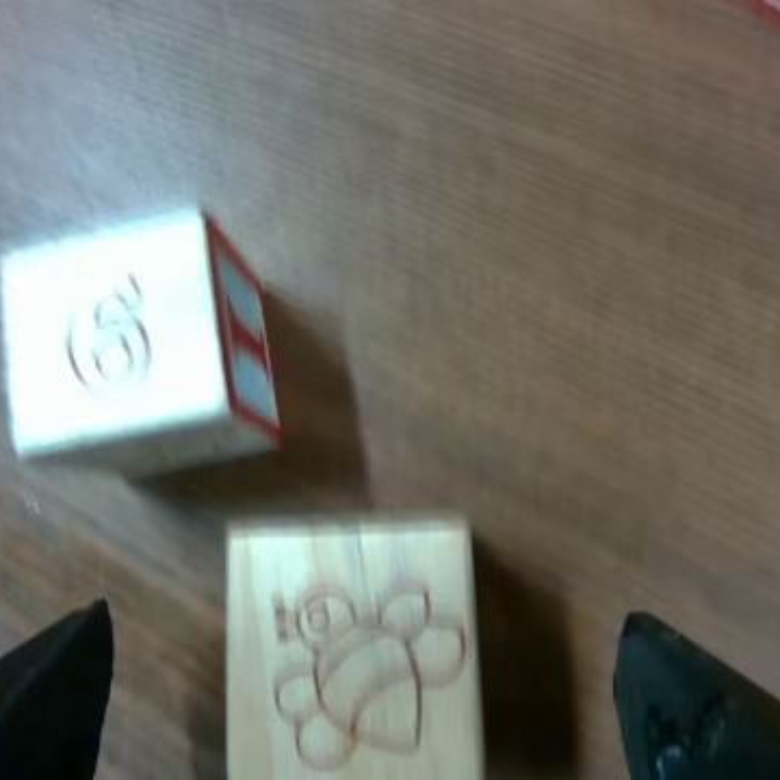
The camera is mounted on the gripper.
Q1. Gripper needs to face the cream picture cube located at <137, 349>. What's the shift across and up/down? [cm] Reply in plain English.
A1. Roughly 3.0 centimetres left and 3.7 centimetres up.

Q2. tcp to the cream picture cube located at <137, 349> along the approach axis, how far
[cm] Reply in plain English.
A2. I'd say 1.5 centimetres.

